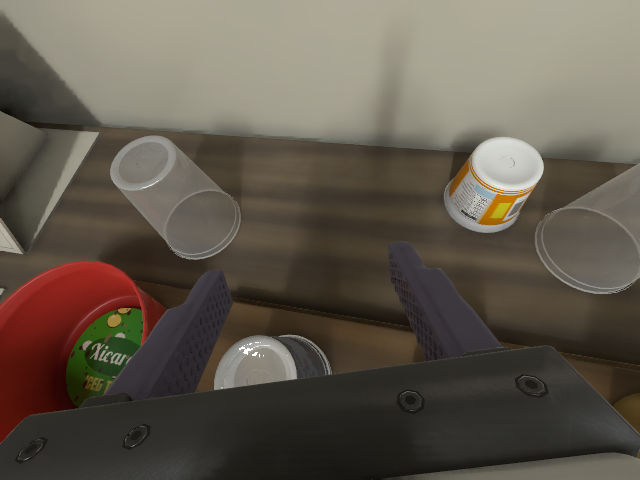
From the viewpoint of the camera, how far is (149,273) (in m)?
0.35

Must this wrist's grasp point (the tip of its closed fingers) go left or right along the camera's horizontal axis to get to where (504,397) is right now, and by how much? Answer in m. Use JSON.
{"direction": "right", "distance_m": 0.037}

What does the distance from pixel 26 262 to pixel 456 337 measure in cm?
48.3

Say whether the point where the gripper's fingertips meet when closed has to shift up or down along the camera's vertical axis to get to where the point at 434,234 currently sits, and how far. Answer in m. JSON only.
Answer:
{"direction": "up", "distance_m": 0.023}

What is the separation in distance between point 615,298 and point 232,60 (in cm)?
45.0

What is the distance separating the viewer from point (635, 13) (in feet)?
0.78

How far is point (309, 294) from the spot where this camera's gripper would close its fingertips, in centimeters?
16.9

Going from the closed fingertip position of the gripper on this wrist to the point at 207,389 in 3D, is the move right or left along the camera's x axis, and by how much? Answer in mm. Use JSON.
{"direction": "left", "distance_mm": 89}

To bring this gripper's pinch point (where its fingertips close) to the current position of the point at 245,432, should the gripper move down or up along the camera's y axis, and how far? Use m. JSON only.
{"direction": "down", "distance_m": 0.017}

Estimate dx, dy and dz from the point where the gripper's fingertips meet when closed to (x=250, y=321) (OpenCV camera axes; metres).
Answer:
(-0.057, 0.057, 0.129)

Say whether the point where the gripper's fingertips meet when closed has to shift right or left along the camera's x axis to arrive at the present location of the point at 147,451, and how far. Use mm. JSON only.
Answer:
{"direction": "left", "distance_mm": 24}

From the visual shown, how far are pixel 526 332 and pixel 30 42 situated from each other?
632mm

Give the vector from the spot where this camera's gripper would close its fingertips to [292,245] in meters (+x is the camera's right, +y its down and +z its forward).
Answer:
(-0.024, -0.011, 0.189)

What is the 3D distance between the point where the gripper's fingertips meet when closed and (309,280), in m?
0.17

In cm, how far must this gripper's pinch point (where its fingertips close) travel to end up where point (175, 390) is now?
7.4

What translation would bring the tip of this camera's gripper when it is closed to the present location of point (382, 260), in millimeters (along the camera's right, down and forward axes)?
(71, 5, 171)

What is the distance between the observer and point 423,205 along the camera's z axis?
34.4cm

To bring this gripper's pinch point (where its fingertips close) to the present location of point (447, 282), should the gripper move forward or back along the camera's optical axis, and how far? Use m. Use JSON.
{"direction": "back", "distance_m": 0.044}

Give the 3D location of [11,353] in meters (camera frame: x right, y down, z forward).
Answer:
(-0.266, 0.098, 0.266)

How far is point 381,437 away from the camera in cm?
4.9
